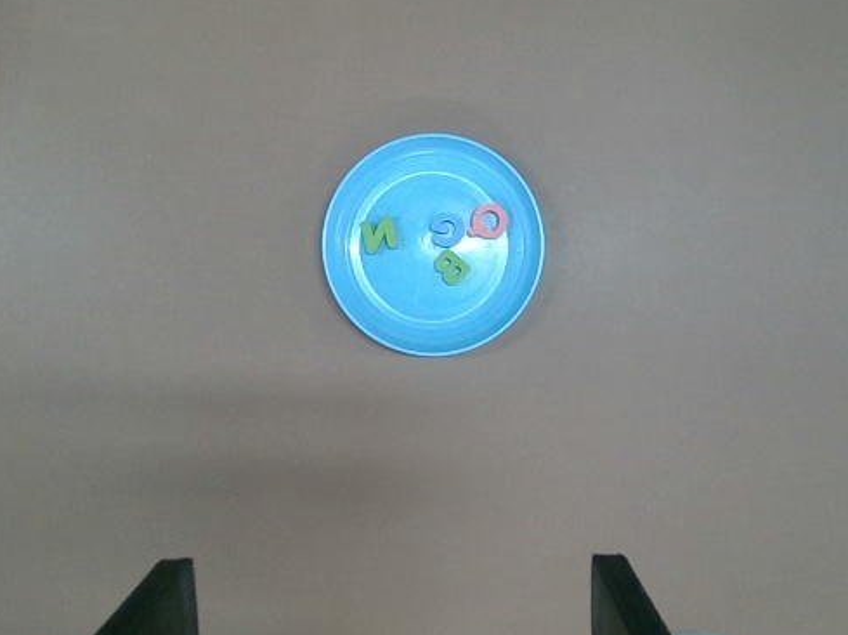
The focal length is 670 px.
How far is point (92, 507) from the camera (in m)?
0.635
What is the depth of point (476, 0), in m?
0.616
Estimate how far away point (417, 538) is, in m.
0.632
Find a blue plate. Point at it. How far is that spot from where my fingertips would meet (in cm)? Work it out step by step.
Where the fingertips would meet: pixel (393, 568), depth ≈ 16.4 cm
Blue plate: pixel (430, 235), depth ≈ 61.7 cm
Ahead = object depth - fingertip depth = 61.7 - 16.4 = 45.3 cm
Right of the fingertips ≈ 0.5 cm
Down from the fingertips ≈ -14.1 cm
Total distance = √(ahead² + right² + down²) = √(45.3² + 0.5² + (-14.1)²) = 47.4 cm
